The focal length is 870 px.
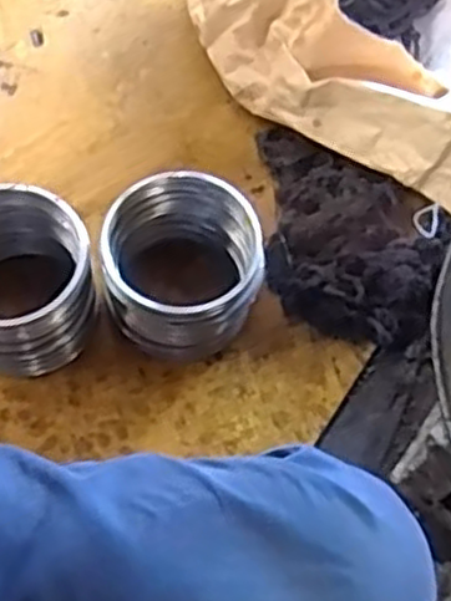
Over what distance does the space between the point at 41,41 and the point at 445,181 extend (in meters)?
0.557

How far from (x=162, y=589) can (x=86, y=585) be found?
3.6cm

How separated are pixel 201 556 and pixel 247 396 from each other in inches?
20.73

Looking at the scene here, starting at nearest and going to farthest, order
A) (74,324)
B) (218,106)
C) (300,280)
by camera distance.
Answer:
(74,324), (300,280), (218,106)

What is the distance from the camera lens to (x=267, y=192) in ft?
3.412

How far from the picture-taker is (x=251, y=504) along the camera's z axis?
0.428m

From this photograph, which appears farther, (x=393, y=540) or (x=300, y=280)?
(x=300, y=280)

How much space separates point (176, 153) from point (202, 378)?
285 millimetres

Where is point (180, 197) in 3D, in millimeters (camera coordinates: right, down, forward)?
(-48, -109, 901)

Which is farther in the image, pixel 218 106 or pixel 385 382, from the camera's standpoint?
pixel 218 106

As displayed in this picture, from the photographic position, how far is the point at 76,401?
940 mm

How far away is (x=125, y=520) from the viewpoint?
431 mm

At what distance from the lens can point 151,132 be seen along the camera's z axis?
1072 millimetres

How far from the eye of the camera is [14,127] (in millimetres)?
1071

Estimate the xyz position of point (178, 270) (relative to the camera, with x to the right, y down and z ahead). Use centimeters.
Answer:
(-5.5, -3.5, 100.8)

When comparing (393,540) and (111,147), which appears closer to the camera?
(393,540)

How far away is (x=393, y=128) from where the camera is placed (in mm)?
942

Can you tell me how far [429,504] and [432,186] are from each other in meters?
0.332

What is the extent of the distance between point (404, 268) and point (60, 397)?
403 millimetres

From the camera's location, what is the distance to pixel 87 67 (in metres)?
1.114

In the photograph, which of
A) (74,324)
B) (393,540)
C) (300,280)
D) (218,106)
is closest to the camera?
(393,540)

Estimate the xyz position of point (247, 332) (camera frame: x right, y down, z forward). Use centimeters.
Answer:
(2.4, 3.5, 96.9)
